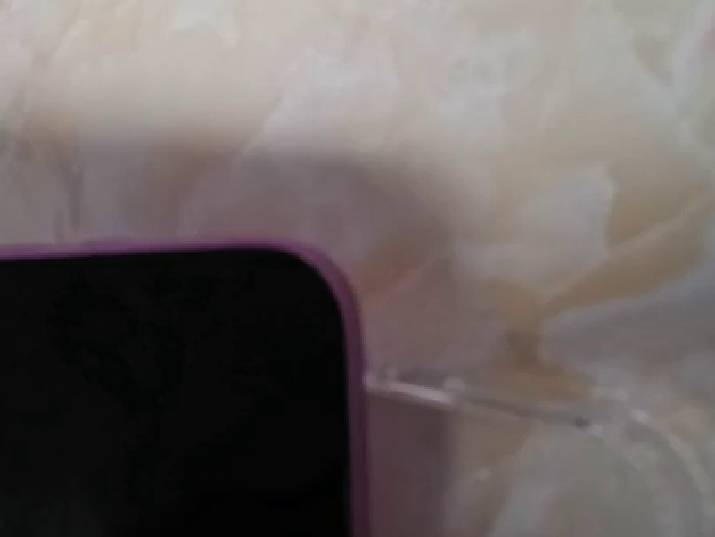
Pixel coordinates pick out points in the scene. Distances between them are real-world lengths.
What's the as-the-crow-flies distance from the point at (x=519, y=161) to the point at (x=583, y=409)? 33 mm.
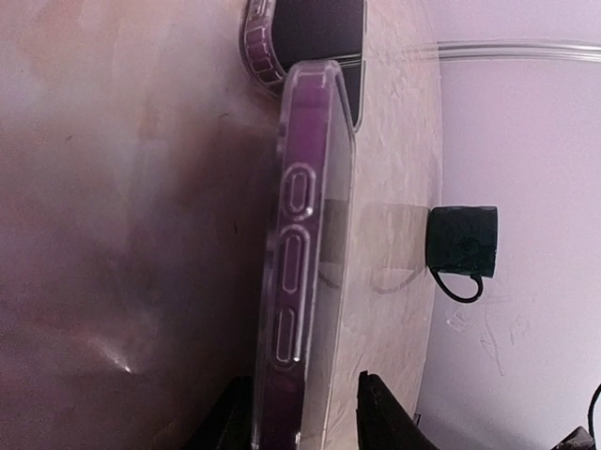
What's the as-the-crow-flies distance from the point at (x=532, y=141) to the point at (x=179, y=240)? 635 mm.
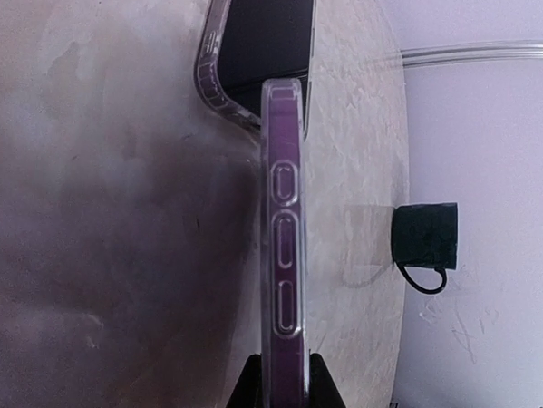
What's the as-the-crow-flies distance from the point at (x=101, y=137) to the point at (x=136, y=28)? 40 mm.
